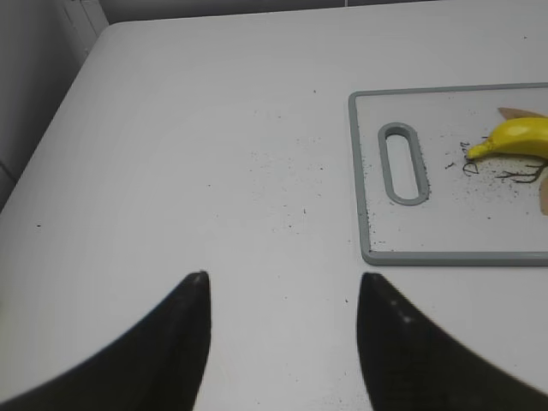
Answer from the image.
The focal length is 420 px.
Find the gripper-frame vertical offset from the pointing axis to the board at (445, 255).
0.104 m down

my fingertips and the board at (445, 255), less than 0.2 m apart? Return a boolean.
False

